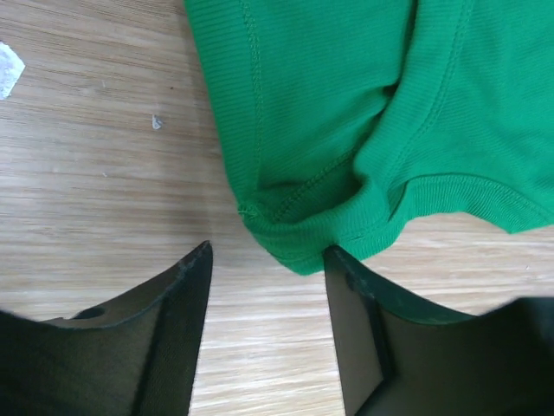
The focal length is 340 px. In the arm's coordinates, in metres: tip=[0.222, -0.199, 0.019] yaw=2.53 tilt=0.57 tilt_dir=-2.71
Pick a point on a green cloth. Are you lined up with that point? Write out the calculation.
Green cloth: at (370, 116)
Where the gripper would land: (270, 251)
Error right in the picture ≈ 0.044 m
Error up in the picture ≈ 0.055 m
Picture right, in the arm's axes = (cos(yaw), sin(yaw)) = (cos(2.53), sin(2.53)) = (-0.819, 0.574)
Picture up, in the arm's axes = (-sin(yaw), cos(yaw)) = (-0.574, -0.819)
Move = error right · picture right + error up · picture up = 0.044 · (-0.819, 0.574) + 0.055 · (-0.574, -0.819) = (-0.068, -0.020) m
New position = tip + move = (0.222, -0.199) + (-0.068, -0.020) = (0.154, -0.219) m
Length of the move = √((-0.068)² + (-0.020)²) = 0.071 m
Lined up (within 0.02 m)? 0.071 ≥ 0.02, so no
